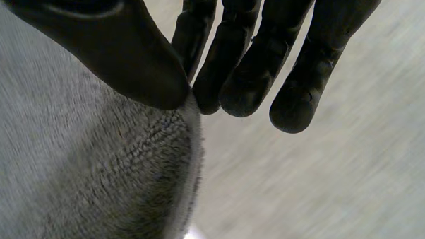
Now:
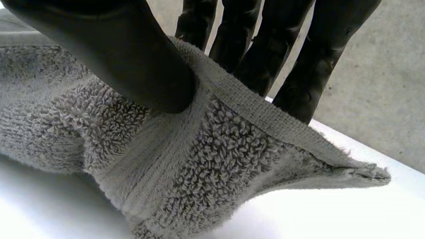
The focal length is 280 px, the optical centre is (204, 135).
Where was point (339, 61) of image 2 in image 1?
[233, 212]
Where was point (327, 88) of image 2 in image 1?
[216, 232]
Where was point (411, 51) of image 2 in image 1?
[291, 230]
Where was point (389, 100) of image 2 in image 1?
out of view
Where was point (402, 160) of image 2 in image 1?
out of view
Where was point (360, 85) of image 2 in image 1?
out of view
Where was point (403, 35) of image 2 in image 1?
[288, 213]
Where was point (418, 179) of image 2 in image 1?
out of view
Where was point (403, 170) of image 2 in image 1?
out of view
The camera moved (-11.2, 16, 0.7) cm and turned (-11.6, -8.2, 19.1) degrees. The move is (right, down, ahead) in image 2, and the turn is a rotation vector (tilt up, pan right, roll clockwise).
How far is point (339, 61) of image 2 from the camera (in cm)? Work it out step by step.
Match in image 1: (233, 212)
Lens distortion: small
Without the rotation = (233, 212) rotated by (11.6, 8.2, -19.1) degrees = (287, 136)
Disparity in y = 136 - 61 = 75 px
Pixels from centre = 136 - 135 = 1 px
Depth = (focal length * move down - pixels from centre * move ahead) / disparity = (280 * 16 - 1 * 0.7) / 75 = (4480 - 0.7) / 75 = 4479.3 / 75 = 59.7 cm
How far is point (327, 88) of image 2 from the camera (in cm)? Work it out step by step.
Match in image 1: (216, 232)
Lens distortion: small
Without the rotation = (216, 232) rotated by (11.6, 8.2, -19.1) degrees = (276, 159)
Disparity in y = 159 - 88 = 71 px
Pixels from centre = 159 - 135 = 24 px
Depth = (focal length * move down - pixels from centre * move ahead) / disparity = (280 * 16 - 24 * 0.7) / 71 = (4480 - 16.8) / 71 = 4463.2 / 71 = 62.9 cm
